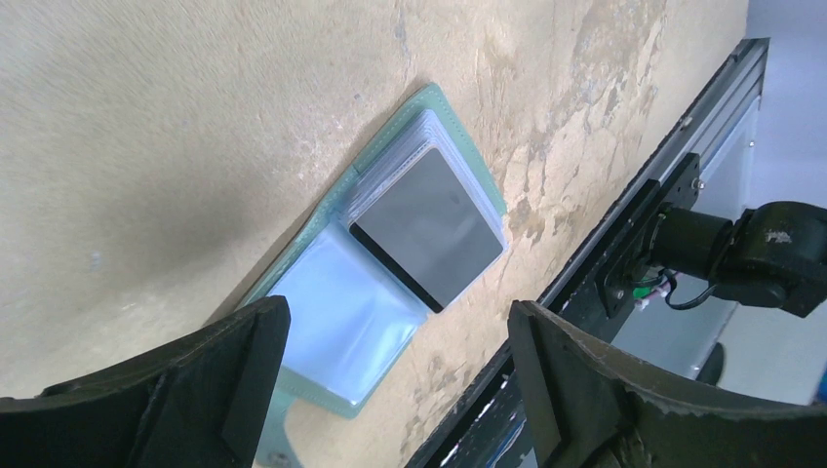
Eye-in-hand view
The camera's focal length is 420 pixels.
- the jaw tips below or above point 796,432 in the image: above
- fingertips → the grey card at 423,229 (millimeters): 63
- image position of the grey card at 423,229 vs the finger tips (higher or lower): higher
